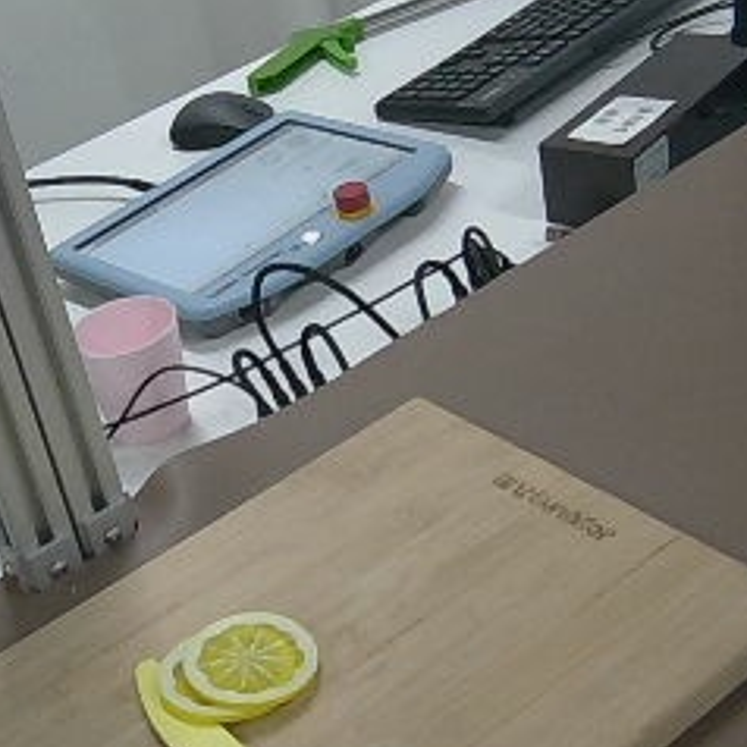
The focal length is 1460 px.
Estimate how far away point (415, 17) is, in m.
1.597
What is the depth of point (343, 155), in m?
1.262
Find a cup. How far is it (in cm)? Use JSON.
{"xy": [130, 334], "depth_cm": 98.4}
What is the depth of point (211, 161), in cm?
130.2
